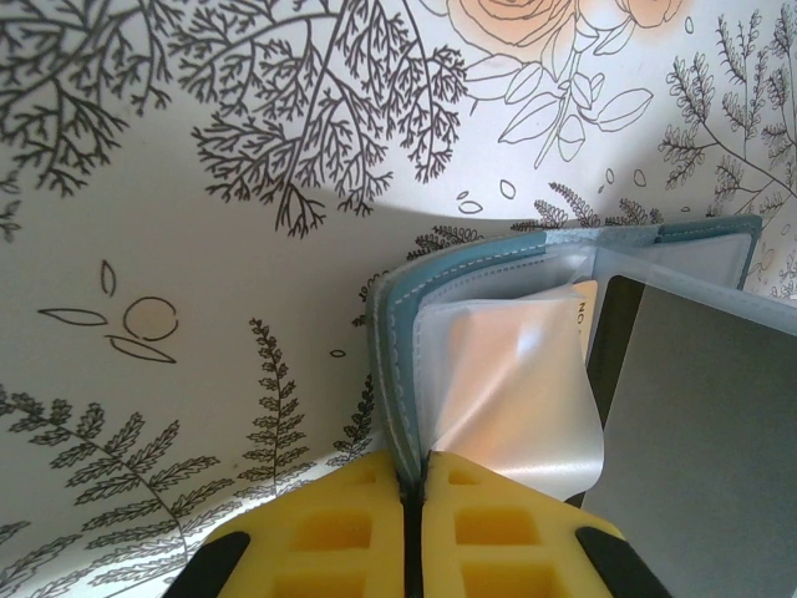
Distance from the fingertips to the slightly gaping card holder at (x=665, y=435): 6.0 cm.
